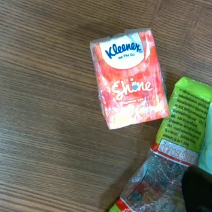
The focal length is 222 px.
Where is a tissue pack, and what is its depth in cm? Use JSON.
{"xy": [129, 78], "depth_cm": 17.6}
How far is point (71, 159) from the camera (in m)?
0.227
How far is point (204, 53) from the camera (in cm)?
20.7
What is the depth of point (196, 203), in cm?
8.5
